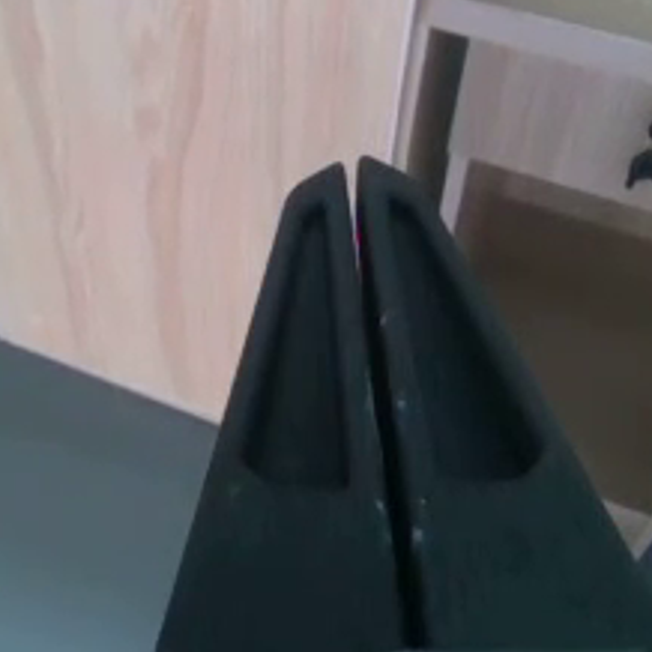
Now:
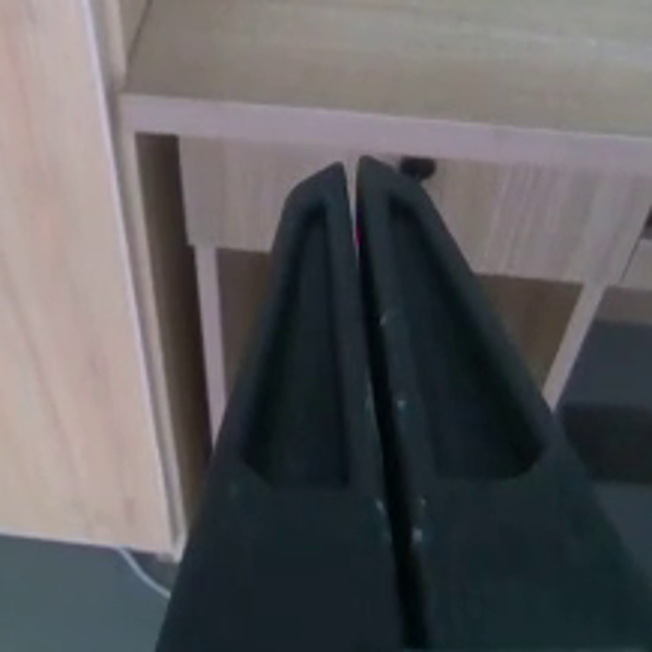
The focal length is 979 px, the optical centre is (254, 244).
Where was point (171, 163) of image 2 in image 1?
[455, 66]
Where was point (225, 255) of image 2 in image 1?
[475, 168]
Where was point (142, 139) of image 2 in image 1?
[435, 36]
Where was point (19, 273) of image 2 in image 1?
[289, 149]
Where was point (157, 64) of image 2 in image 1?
out of view
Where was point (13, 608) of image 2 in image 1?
[188, 479]
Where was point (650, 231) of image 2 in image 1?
out of view
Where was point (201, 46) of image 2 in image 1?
out of view
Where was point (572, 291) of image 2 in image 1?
out of view
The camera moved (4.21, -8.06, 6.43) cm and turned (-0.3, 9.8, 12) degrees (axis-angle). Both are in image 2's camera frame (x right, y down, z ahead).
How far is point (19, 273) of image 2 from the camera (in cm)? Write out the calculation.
Same point in image 1: (289, 149)
Lens distortion: small
With the camera's turn undone = (289, 149) rotated by (0.3, -9.8, -12) degrees = (101, 155)
Disparity in y = 155 - 273 = -118 px
Pixels from centre = 155 - 244 = -89 px
Depth = (focal length * move down - pixels from centre * move ahead) / disparity = (979 * (-8.06) - (-89) * 6.43) / (-118) = (-7890.74 - (-572.27)) / (-118) = -7318.47 / (-118) = 62.0 cm
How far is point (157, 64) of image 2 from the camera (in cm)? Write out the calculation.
Same point in image 1: out of view, so can't triangulate
Estimated depth ~ 52.9 cm
